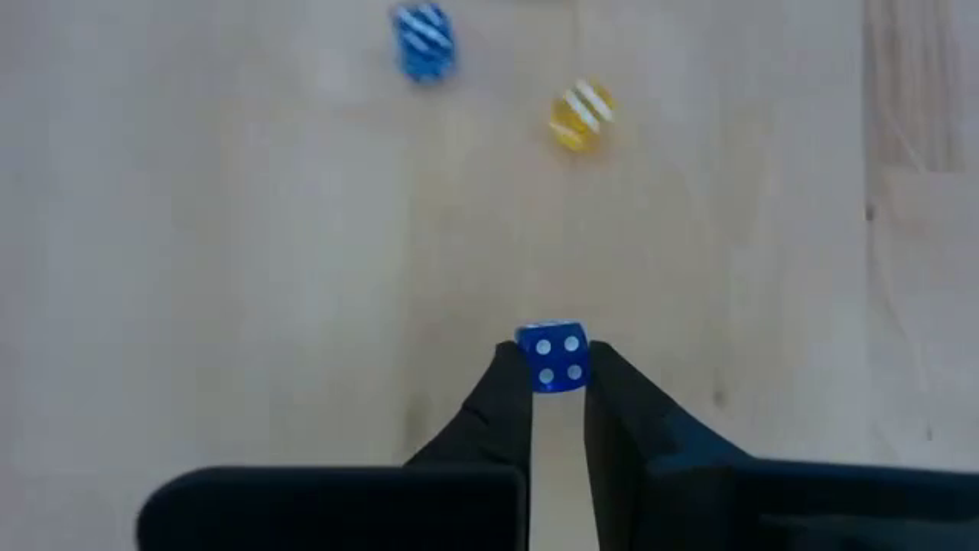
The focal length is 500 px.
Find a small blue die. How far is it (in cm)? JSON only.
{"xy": [551, 360], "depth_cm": 9.7}
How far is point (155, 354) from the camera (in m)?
0.14
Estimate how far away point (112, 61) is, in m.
0.14
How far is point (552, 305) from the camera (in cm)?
14.8
